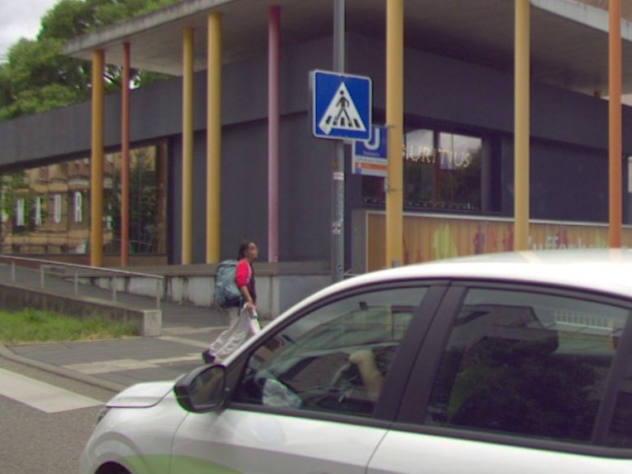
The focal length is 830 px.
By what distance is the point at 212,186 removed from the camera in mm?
18480

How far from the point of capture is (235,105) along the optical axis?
19.4m

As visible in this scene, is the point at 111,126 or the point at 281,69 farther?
the point at 111,126

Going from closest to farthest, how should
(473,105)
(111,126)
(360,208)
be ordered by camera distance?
(360,208) < (473,105) < (111,126)

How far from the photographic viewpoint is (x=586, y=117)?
70.3ft

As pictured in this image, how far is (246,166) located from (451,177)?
468 centimetres

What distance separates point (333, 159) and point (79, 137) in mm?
11121

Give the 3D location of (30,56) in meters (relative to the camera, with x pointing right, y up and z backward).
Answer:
(-15.67, 9.93, -51.14)

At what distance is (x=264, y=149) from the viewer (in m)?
18.9

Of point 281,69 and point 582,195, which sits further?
point 582,195

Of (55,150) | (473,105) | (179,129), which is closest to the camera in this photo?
(473,105)

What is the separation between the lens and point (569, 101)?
68.9 feet

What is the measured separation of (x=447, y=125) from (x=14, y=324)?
9308 millimetres

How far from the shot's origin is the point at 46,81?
50410 millimetres

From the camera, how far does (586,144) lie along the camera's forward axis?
21321 millimetres

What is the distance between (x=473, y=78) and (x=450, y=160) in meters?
1.94

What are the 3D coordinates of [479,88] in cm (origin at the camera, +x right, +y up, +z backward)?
(377, 336, -1879)

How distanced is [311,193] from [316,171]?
46 centimetres

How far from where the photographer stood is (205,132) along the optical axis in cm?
2046

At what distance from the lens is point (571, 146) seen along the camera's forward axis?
69.8 ft

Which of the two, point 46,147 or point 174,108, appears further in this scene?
point 46,147

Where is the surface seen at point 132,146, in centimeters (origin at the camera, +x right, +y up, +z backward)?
(-466, 231, -2331)

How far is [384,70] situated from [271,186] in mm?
3273
